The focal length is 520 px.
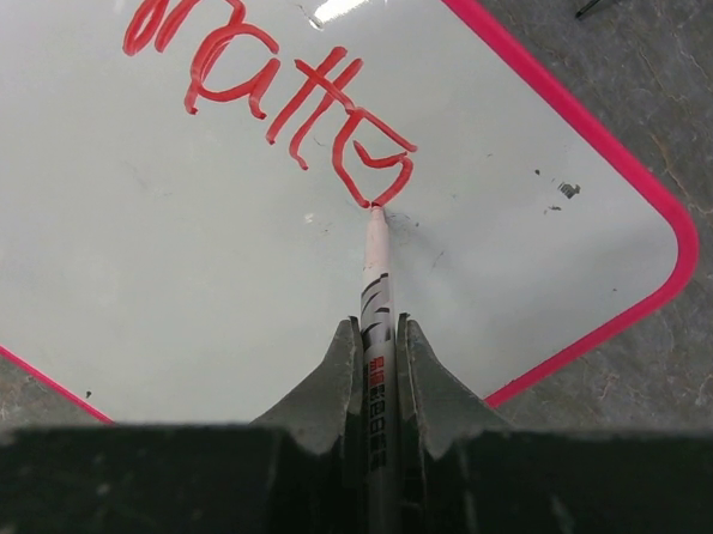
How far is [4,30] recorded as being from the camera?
19.0cm

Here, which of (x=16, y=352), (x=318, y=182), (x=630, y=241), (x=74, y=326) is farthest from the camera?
(x=16, y=352)

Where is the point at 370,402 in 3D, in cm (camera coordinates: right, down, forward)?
(0.3, 2.3, 8.8)

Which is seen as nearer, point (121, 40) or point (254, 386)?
point (121, 40)

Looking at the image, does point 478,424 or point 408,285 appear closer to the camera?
point 478,424

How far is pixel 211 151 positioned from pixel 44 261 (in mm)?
117

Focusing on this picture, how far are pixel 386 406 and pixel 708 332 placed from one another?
0.413 metres

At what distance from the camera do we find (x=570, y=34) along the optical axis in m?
0.368

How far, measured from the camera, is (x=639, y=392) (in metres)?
0.387

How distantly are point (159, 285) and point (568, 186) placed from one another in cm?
17.6

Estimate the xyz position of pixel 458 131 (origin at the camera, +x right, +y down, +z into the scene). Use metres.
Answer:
(0.032, -0.043, 0.161)

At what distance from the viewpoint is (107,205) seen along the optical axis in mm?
221

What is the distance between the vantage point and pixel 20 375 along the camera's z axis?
32.9cm

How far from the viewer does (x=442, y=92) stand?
0.513 feet

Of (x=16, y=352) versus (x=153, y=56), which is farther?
(x=16, y=352)

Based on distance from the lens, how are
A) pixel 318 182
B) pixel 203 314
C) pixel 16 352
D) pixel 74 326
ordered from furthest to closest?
1. pixel 16 352
2. pixel 74 326
3. pixel 203 314
4. pixel 318 182

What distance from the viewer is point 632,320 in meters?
0.175

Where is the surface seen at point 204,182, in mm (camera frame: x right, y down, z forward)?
(-57, -32, 200)

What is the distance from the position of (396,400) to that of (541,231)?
0.102m

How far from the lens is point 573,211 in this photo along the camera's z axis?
0.162 metres

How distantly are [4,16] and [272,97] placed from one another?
0.326 feet

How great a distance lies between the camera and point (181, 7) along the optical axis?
0.167 m

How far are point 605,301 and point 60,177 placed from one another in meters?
0.218
